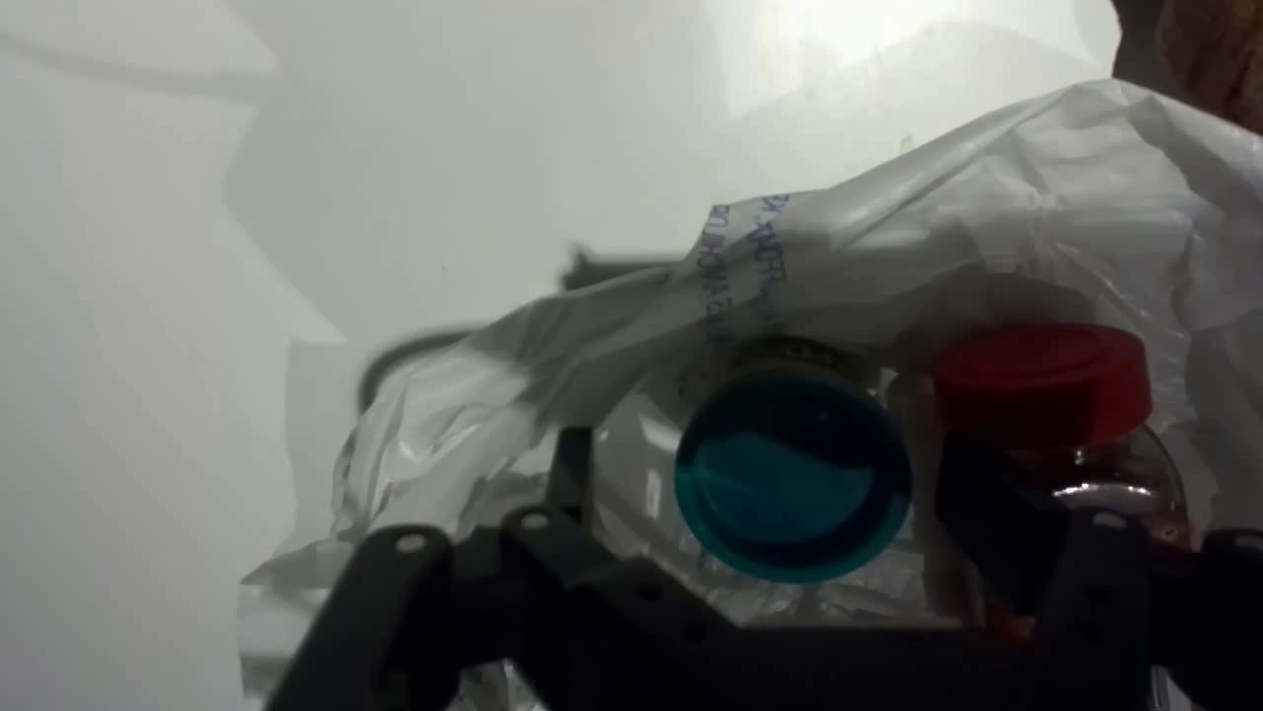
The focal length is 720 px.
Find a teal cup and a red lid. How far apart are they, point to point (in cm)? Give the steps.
Teal cup: pixel (791, 484), depth ≈ 16.0 cm
Red lid: pixel (1041, 385), depth ≈ 15.2 cm
Gap in the image plane ≈ 5.5 cm
Depth gap = 16.0 − 15.2 = 0.8 cm
Total distance = √(gap in the image plane² + depth gap²) = √(5.5² + 0.8²) = 5.6 cm
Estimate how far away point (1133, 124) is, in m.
0.144
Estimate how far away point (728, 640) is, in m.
0.084
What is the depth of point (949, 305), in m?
0.177
